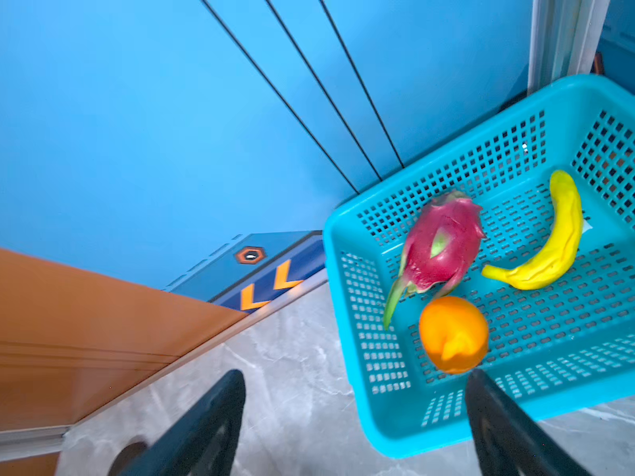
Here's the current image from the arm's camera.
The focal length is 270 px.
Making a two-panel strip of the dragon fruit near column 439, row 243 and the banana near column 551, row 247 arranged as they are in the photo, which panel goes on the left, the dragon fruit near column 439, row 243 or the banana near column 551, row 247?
the dragon fruit

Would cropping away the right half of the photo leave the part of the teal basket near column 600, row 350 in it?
no

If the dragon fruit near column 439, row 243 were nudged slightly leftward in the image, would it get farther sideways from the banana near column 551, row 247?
yes

